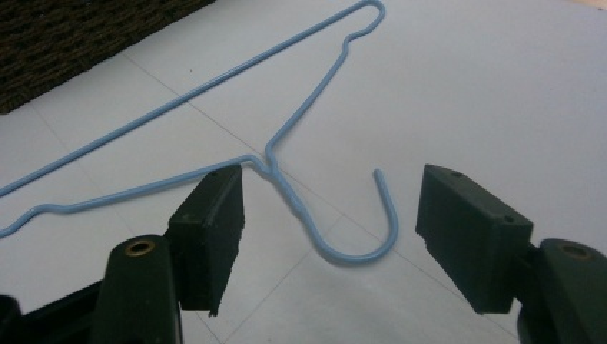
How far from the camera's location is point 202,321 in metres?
0.16

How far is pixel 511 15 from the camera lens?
27.9 centimetres

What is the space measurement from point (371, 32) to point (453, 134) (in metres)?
0.14

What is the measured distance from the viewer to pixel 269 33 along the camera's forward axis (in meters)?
0.30

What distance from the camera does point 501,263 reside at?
6.8 centimetres

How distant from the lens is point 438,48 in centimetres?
26.3

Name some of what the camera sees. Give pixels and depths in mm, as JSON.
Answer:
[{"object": "hook", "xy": [357, 260], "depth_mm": 164}]

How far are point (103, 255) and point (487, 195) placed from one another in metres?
0.20

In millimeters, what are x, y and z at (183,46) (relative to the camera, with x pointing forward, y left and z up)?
(308, 118, 124)

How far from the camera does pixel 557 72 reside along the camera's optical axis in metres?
0.23

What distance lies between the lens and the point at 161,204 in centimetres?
20.0

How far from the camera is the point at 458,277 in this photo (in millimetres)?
80

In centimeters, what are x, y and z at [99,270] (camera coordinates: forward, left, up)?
(17.8, 11.7, -5.7)

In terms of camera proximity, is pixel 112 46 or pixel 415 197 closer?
pixel 415 197

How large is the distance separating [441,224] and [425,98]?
16.7 cm

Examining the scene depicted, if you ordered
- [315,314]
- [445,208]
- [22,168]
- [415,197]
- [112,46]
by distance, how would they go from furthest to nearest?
[112,46], [22,168], [415,197], [315,314], [445,208]

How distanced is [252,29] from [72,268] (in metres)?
0.25

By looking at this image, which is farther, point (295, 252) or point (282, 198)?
point (282, 198)
